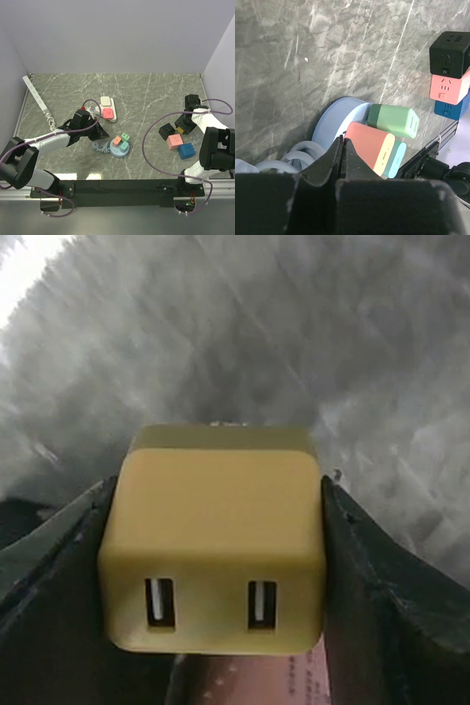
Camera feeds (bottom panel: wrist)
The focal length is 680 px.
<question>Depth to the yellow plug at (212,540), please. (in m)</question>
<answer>0.112</answer>
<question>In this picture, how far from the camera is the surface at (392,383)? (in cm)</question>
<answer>16.5</answer>
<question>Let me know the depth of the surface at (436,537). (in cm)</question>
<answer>19.0</answer>
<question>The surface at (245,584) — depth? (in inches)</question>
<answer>4.5</answer>
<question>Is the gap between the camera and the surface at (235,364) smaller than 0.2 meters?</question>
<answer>Yes.</answer>
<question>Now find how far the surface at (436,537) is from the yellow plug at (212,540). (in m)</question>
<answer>0.098</answer>
